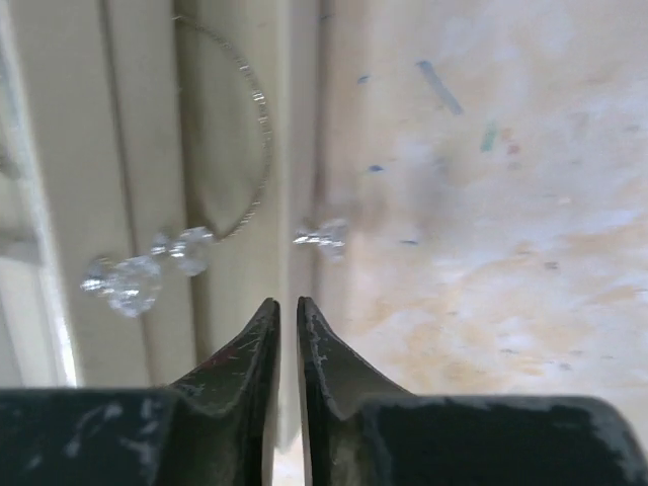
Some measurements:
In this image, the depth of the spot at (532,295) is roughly 0.17 m.
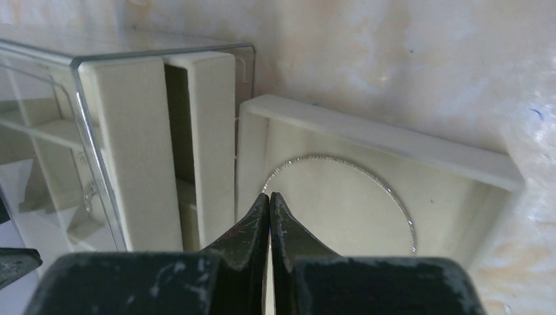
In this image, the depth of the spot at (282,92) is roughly 0.17 m.
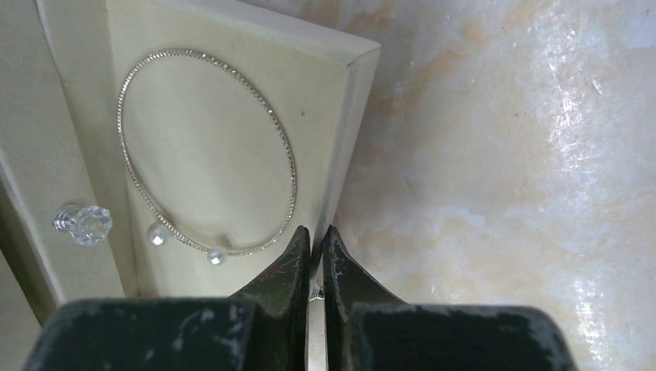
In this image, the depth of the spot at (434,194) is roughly 0.15 m.
